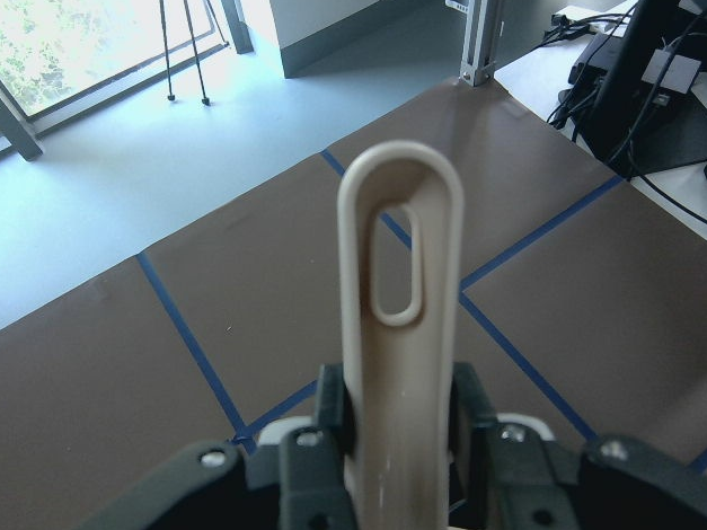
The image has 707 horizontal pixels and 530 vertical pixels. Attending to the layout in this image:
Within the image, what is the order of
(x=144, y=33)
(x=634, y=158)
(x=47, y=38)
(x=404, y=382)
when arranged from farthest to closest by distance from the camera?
1. (x=144, y=33)
2. (x=47, y=38)
3. (x=634, y=158)
4. (x=404, y=382)

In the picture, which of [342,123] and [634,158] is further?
[342,123]

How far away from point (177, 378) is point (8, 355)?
177 millimetres

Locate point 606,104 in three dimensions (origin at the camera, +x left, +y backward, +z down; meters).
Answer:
(-0.314, -0.650, -0.200)

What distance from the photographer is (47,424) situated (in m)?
0.48

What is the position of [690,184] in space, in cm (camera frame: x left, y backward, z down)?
(-41.6, -64.3, -10.0)

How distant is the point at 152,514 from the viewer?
86mm

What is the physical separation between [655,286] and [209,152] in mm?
1499

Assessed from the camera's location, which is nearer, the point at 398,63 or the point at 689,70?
the point at 689,70

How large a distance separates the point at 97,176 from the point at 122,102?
0.35 metres

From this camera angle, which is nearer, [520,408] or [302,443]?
[302,443]

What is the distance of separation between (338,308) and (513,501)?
43.2 cm

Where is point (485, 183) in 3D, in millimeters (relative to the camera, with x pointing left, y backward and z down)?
(-145, -576, -90)

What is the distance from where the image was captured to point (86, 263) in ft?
5.05

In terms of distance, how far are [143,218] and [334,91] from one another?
768mm

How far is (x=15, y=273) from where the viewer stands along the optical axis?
1.54 metres

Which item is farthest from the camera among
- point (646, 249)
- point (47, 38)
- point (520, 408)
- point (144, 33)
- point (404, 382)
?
point (144, 33)

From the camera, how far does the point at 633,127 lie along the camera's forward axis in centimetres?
64.2

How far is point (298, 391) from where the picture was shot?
0.47m

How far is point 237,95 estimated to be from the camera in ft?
6.12

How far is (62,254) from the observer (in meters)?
1.56

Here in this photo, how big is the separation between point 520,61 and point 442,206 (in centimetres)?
75.0

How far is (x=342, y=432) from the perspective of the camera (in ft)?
0.40
